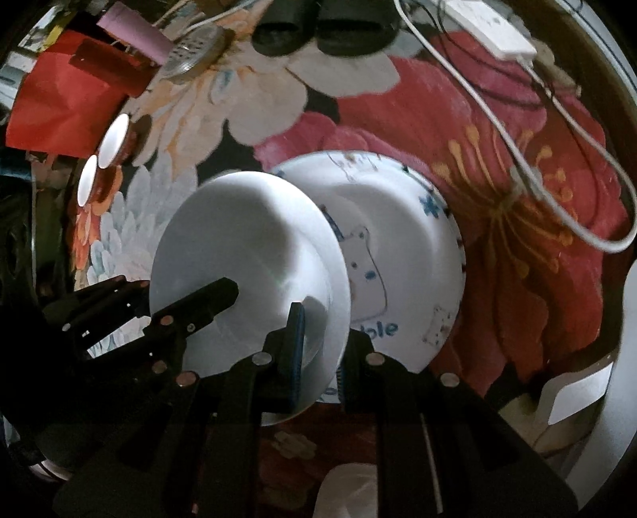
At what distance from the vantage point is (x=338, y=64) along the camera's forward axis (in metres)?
0.235

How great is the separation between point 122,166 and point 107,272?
0.210 m

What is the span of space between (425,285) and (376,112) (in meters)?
0.181

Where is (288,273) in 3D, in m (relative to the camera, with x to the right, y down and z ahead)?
(-0.015, 0.011, 0.138)

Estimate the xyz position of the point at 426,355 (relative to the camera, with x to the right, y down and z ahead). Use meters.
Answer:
(0.081, 0.073, 0.152)

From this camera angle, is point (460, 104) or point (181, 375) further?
point (460, 104)

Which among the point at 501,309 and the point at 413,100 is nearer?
the point at 501,309

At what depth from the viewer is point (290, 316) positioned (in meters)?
0.108

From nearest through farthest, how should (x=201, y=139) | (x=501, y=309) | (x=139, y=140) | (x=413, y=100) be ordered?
(x=501, y=309) < (x=413, y=100) < (x=201, y=139) < (x=139, y=140)

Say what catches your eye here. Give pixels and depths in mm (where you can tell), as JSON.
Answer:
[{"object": "bear-print plate", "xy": [399, 255], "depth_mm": 181}, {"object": "red bag", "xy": [59, 103]}]

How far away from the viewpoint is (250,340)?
0.141 m

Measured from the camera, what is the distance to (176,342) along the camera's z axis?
0.097 metres

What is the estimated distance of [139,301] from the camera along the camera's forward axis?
0.120 m

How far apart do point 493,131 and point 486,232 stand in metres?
0.114

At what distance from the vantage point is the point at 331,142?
0.234 metres

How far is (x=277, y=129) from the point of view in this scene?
252 mm

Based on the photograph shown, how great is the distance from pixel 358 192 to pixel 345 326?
130 millimetres

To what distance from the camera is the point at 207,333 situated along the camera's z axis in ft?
0.440
